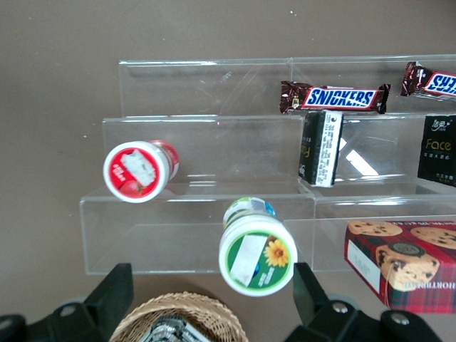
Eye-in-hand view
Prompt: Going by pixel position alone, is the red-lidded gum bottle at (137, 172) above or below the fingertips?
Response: Above

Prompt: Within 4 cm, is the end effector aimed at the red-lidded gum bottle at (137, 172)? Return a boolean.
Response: False

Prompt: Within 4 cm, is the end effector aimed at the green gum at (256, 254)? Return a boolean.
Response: True

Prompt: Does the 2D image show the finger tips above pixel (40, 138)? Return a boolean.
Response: False

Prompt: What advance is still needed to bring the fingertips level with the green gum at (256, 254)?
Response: Roughly 3.3 cm

